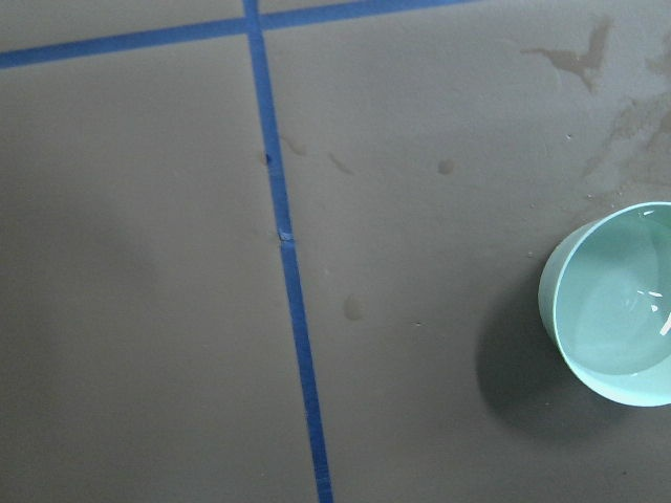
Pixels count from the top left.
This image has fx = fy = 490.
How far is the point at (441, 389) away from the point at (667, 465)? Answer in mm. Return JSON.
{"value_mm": 167}

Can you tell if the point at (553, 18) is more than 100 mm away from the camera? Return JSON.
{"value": true}

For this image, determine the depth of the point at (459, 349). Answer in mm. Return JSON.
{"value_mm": 319}

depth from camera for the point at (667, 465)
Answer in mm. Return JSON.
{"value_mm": 331}

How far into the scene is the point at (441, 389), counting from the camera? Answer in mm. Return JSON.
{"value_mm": 320}

